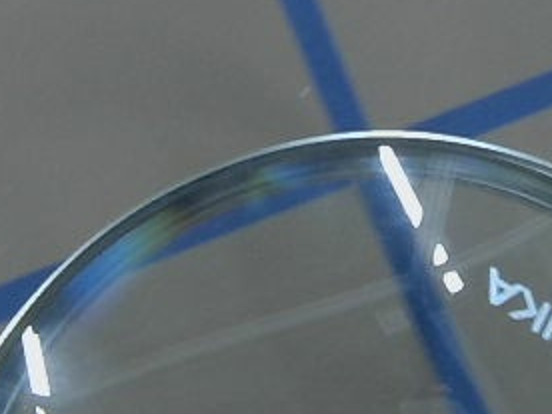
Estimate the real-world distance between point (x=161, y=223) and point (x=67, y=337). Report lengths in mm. The distance from point (x=161, y=223) to point (x=67, y=337) is 37 mm.
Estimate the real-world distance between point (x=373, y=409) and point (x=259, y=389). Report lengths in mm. The distance from point (x=373, y=409) to point (x=259, y=389) is 31 mm.
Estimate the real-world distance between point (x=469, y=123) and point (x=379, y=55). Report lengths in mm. The distance from point (x=469, y=123) to point (x=379, y=55) is 32 mm.
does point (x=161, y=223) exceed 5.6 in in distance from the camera Yes.
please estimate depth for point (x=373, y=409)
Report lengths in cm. From the viewpoint of this photo, point (x=373, y=409) is 25.5 cm away.
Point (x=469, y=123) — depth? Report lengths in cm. Relative to the camera, point (x=469, y=123) sits at a depth of 26.2 cm.
